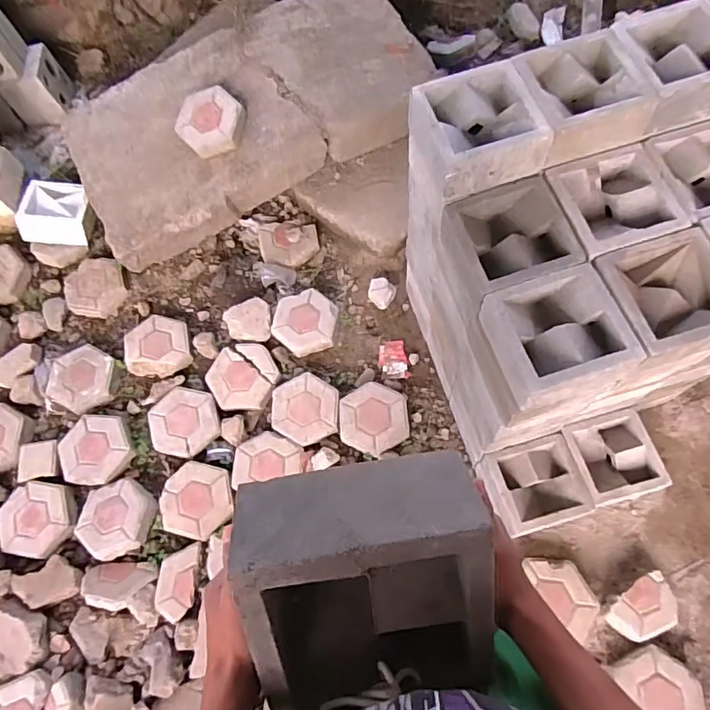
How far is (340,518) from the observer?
16.28 inches

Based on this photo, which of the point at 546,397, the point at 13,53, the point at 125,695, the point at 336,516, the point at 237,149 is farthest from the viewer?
the point at 13,53

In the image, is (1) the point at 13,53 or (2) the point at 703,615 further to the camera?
(1) the point at 13,53

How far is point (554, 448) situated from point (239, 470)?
0.854 meters

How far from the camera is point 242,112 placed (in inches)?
62.39

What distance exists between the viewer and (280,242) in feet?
5.721

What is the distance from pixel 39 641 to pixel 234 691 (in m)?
1.232

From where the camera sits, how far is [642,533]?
1378 mm

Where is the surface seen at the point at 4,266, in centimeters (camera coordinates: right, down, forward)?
(-116.2, -29.4, 172.4)

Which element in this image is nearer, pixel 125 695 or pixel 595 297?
pixel 595 297

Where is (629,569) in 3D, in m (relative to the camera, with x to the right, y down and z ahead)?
(0.708, 0.554, 1.342)

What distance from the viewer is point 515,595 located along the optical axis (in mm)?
449

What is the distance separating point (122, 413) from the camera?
5.187 feet

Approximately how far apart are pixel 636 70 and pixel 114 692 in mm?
1737

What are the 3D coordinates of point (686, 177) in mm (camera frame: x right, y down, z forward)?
(627, -336, 985)

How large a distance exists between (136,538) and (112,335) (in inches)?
26.11

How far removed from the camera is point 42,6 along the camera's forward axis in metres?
1.981

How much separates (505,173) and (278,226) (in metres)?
0.966

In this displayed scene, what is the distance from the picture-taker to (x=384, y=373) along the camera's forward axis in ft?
5.236

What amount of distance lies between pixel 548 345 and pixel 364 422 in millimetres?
723

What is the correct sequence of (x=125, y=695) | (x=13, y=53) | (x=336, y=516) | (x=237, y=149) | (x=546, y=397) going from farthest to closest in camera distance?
(x=13, y=53), (x=237, y=149), (x=125, y=695), (x=546, y=397), (x=336, y=516)

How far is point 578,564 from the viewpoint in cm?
133.9

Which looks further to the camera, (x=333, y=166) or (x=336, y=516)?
(x=333, y=166)
